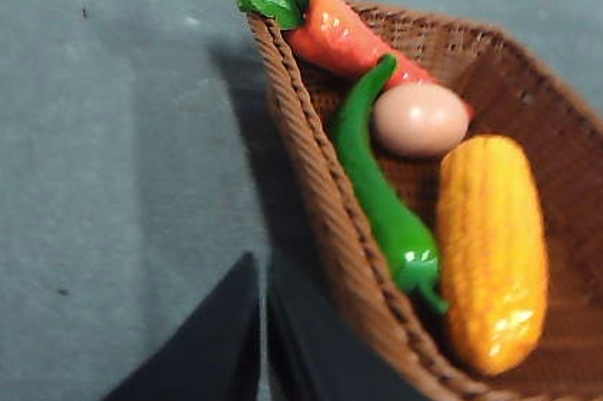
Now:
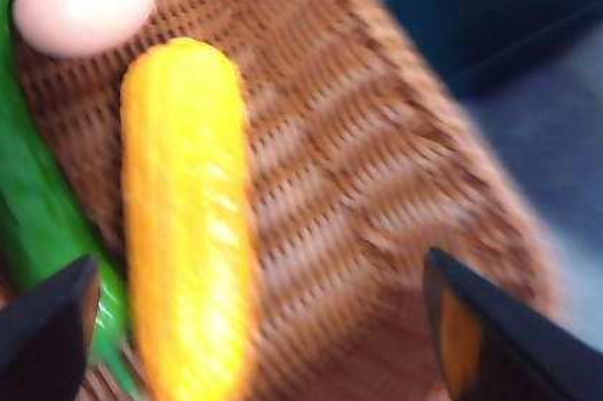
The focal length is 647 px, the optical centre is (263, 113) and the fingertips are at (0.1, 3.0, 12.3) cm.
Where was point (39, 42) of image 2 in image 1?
[385, 134]
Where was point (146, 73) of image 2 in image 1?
[469, 144]
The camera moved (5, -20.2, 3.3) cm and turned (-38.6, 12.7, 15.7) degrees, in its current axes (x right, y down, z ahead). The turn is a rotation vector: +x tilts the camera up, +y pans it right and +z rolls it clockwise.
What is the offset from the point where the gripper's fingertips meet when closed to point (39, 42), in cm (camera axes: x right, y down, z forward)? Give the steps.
In image 1: (385, 134)
Lens distortion: small
Without the rotation = (385, 134) rotated by (38.6, -12.7, -15.7) degrees = (178, -385)
Parallax in y = -385 - 42 = -427 px
Pixels from centre = -385 - 113 = -498 px
Depth = (focal length × move down - pixels from centre × move ahead) / parallax = (647 × (-20.2) - (-498) × 3.3) / (-427) = (-13069.4 - (-1643.4)) / (-427) = -11426 / (-427) = 26.8 cm
Right of the camera = (x - centre x) × depth / focal length = (39 - 263) × 26.8 / 647 = -9.3 cm
Down from the camera = (y - centre y) × depth / focal length = (42 - 113) × 26.8 / 647 = -2.9 cm
From the fingertips = (right, down, depth) - fingertips = (-9.3, -2.9, 26.8) - (0.1, 3.0, 12.3) = (-9.4, -5.9, 14.5) cm
Would closing now pinch that exact spot? no
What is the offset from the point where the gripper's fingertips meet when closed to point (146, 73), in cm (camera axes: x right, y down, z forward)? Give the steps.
In image 1: (469, 144)
Lens distortion: small
Without the rotation = (469, 144) rotated by (38.6, -12.7, -15.7) degrees = (278, -394)
Parallax in y = -394 - 73 = -467 px
Pixels from centre = -394 - 113 = -507 px
Depth = (focal length × move down - pixels from centre × move ahead) / parallax = (647 × (-20.2) - (-507) × 3.3) / (-467) = (-13069.4 - (-1673.1)) / (-467) = -11396.3 / (-467) = 24.4 cm
Right of the camera = (x - centre x) × depth / focal length = (146 - 263) × 24.4 / 647 = -4.4 cm
Down from the camera = (y - centre y) × depth / focal length = (73 - 113) × 24.4 / 647 = -1.5 cm
From the fingertips = (right, down, depth) - fingertips = (-4.4, -1.5, 24.4) - (0.1, 3.0, 12.3) = (-4.5, -4.5, 12.1) cm
Would closing now pinch that exact spot? no
